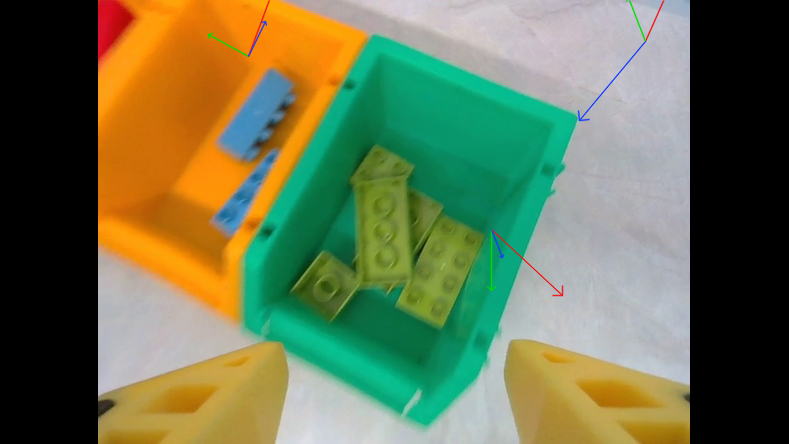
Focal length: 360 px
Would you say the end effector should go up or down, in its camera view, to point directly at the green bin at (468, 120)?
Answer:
Up.
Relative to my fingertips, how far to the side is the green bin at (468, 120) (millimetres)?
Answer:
Right: 44 mm.
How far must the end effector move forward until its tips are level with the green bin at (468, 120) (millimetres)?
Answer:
Around 152 mm.
